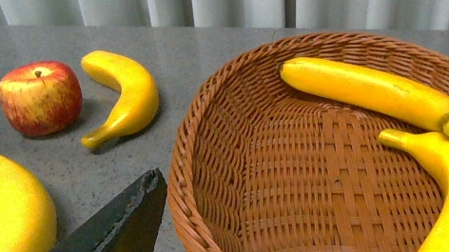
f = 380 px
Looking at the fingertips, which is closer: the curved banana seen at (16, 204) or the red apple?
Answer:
Closest is the curved banana.
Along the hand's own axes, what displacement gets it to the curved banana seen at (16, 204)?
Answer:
Move the gripper 18.5 cm to the left, 12.5 cm down and 10.5 cm forward.
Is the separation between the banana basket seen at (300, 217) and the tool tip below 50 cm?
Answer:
Yes
